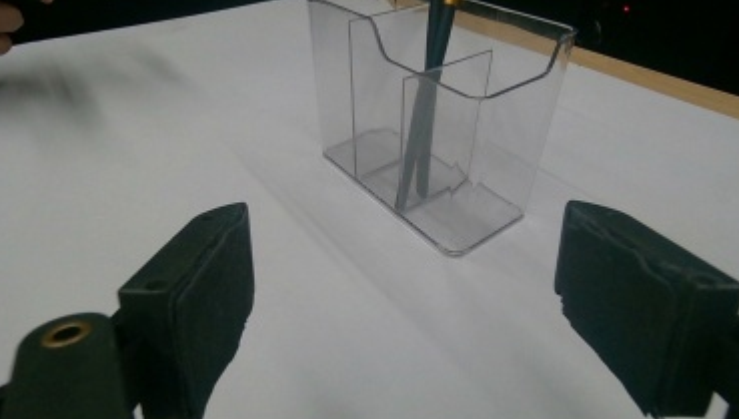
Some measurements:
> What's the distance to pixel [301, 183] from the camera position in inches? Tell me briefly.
Pixel [301, 183] lies at roughly 10.7 inches from the camera.
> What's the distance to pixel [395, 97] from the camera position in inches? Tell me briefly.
Pixel [395, 97] lies at roughly 7.9 inches from the camera.
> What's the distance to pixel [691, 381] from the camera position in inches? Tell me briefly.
Pixel [691, 381] lies at roughly 2.7 inches from the camera.
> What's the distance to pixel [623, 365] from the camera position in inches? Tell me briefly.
Pixel [623, 365] lies at roughly 3.1 inches from the camera.
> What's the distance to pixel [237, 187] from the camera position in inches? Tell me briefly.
Pixel [237, 187] lies at roughly 10.6 inches from the camera.
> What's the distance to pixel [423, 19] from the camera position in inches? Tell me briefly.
Pixel [423, 19] lies at roughly 9.2 inches from the camera.
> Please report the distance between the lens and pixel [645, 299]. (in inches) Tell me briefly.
The camera's distance to pixel [645, 299] comes out to 2.9 inches.
